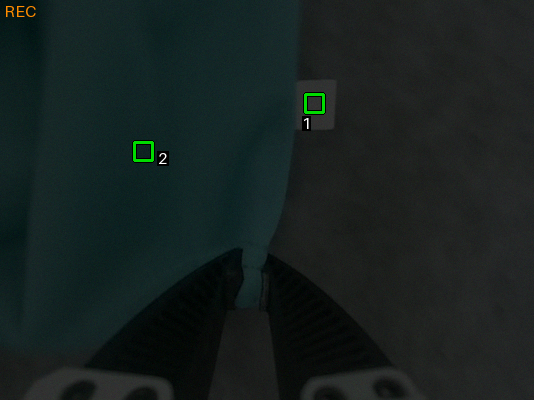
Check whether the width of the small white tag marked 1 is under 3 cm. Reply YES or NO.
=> YES
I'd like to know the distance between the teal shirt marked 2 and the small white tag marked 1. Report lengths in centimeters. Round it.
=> 6
